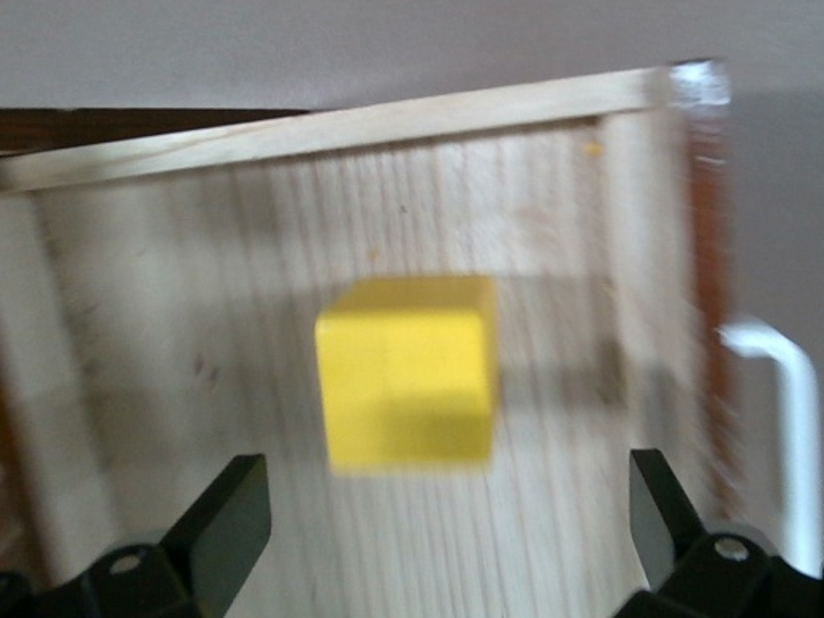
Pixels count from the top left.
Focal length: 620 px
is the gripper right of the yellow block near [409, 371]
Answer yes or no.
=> yes
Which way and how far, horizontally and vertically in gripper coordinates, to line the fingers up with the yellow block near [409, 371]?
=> 0.4 inches left, then 0.9 inches up
